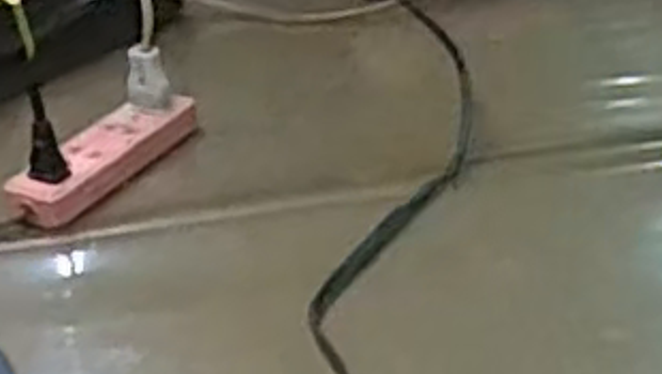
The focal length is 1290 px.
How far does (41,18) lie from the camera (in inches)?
37.78

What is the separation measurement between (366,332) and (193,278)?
0.338 feet

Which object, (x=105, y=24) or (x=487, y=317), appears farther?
(x=105, y=24)

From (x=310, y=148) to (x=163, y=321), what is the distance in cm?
20.7

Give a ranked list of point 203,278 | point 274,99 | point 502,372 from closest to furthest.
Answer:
point 502,372
point 203,278
point 274,99

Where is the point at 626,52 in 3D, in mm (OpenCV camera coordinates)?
(238, -109, 1048)

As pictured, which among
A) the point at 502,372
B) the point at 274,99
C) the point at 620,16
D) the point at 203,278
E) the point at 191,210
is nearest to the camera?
the point at 502,372

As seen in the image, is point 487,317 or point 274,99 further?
point 274,99

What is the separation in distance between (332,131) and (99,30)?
229 mm

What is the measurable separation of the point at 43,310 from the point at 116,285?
0.140 ft

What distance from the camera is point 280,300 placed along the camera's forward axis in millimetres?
671

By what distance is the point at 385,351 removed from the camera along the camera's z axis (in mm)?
635

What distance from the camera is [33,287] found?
692 millimetres

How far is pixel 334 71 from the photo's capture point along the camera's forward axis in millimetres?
1001

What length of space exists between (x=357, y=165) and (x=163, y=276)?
163 mm

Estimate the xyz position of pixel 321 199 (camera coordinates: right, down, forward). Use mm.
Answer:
(-6, 7, 761)

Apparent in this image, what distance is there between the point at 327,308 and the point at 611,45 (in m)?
0.484

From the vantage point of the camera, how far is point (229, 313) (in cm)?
66.4

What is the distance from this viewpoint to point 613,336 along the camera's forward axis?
0.661 meters

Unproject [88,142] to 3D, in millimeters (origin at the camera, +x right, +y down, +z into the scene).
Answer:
(-154, -28, 811)

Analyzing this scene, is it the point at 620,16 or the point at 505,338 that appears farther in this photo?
the point at 620,16

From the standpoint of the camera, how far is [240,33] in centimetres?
105.5

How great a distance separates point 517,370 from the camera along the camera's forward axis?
0.626 meters
